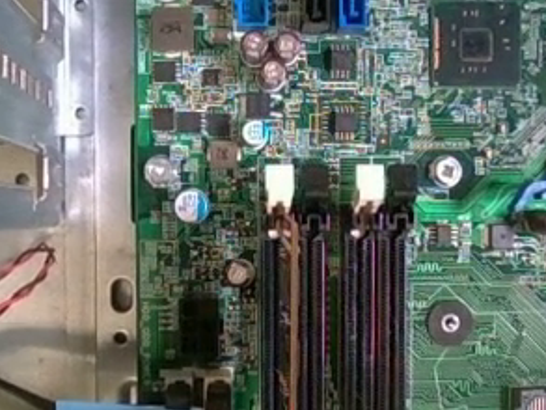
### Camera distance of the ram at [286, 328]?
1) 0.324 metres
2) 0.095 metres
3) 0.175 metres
3

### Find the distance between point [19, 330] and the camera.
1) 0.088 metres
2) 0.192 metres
2

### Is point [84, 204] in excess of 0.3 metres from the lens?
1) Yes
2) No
2

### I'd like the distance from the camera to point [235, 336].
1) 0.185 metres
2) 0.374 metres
1

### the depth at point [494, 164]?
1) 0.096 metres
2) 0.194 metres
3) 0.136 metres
2

